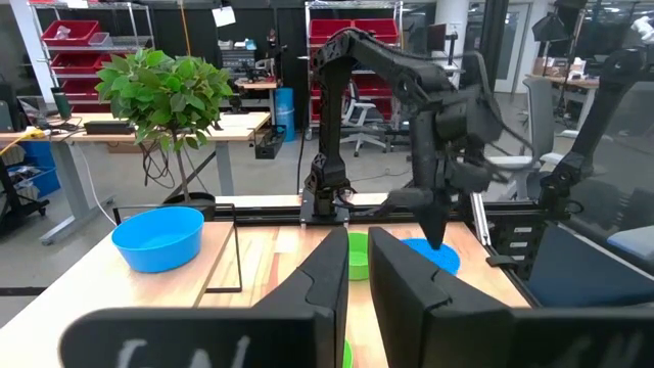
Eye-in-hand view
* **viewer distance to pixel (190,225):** 50 cm
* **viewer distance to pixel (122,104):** 56 cm
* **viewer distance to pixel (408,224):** 85 cm
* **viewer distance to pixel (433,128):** 48 cm
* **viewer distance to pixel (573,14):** 405 cm
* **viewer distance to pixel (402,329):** 7 cm
